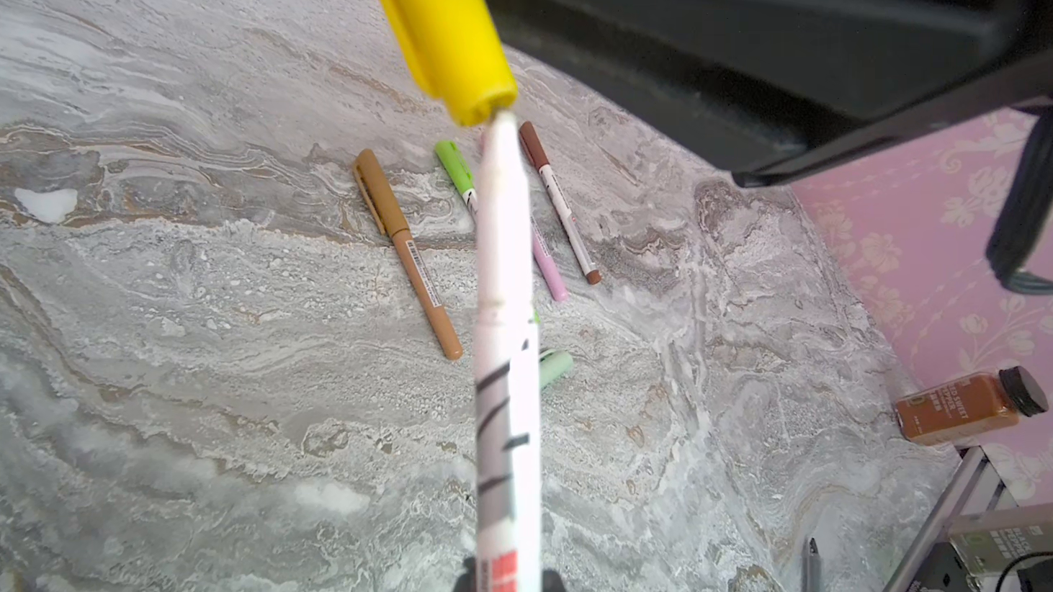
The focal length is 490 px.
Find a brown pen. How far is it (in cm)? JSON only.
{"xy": [563, 216], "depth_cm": 38.2}
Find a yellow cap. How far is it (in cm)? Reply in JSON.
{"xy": [436, 21], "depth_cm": 7.0}
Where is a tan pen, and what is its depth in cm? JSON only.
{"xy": [407, 246], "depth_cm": 29.6}
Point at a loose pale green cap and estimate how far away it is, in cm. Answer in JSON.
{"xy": [554, 367], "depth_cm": 31.0}
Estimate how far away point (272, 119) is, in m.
0.296
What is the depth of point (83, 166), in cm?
23.4
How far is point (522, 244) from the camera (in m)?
0.075
